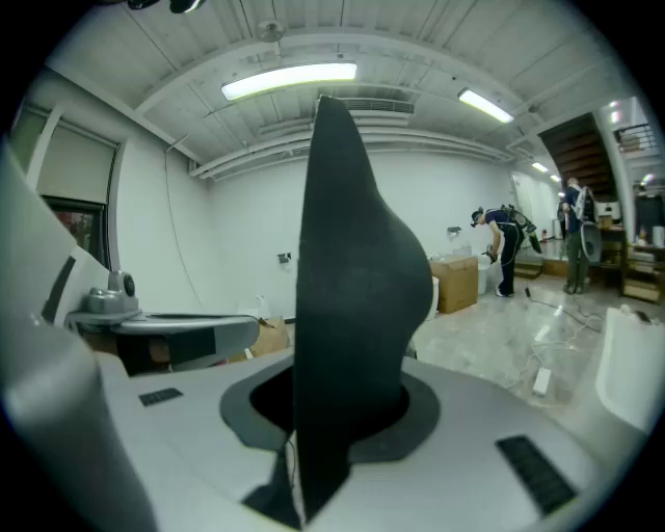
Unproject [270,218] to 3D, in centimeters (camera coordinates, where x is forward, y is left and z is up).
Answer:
(214.3, 92.8, 72.5)

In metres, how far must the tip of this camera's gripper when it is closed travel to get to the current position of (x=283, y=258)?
2.155

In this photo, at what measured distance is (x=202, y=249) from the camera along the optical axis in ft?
5.796

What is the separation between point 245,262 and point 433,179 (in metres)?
3.401

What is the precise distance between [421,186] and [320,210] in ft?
9.745

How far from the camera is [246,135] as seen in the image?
5.220ft

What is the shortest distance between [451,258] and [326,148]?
233.1 centimetres

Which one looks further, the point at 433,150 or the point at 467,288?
the point at 433,150

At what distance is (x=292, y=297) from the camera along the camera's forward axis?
2.301 meters

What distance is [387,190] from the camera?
88.06 inches

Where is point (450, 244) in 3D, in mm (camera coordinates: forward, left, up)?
(2410, -2059, 422)

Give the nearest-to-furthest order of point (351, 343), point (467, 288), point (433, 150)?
point (351, 343), point (467, 288), point (433, 150)

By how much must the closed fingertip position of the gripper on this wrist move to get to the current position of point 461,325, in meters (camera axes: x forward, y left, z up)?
(1.264, -1.383, -0.567)

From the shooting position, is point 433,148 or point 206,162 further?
point 433,148

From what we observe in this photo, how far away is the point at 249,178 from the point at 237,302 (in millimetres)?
1941

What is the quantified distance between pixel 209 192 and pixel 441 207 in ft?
12.725

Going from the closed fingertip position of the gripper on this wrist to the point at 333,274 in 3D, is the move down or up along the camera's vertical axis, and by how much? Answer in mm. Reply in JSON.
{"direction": "up", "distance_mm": 50}

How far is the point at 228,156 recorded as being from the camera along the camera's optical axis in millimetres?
1554

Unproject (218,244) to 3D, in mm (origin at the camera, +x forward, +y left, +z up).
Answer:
(2097, 1785, 367)

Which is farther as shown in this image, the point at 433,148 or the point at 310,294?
the point at 433,148

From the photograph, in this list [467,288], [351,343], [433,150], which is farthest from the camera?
[433,150]

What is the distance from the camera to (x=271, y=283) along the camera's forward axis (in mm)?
2244

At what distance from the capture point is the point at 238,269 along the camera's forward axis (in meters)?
2.166

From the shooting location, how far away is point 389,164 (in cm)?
219.3

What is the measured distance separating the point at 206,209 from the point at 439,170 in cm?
393.7

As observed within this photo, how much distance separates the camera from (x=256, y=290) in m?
2.226

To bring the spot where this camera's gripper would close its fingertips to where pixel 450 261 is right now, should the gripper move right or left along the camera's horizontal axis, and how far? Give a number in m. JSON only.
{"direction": "right", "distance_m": 1.427}
